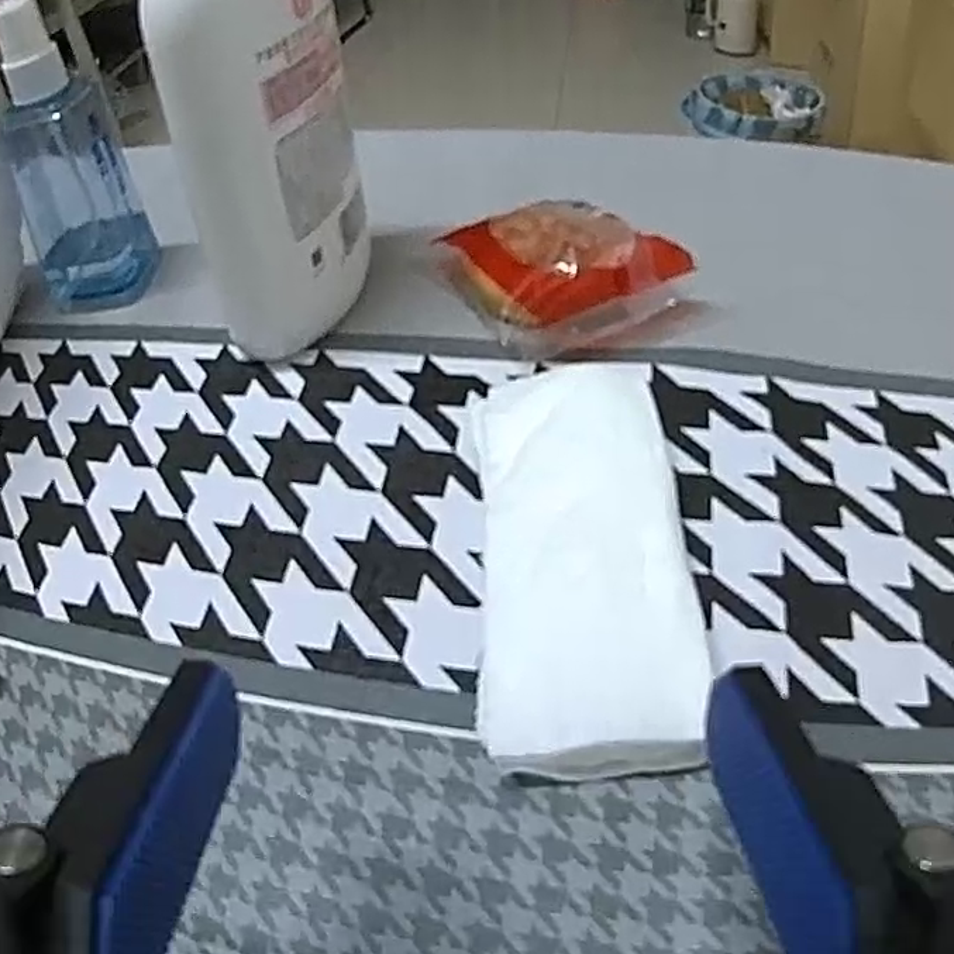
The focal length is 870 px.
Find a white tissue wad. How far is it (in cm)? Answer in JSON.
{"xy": [598, 660], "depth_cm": 17.4}
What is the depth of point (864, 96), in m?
1.458
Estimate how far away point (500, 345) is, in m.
0.275
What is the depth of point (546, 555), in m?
0.196
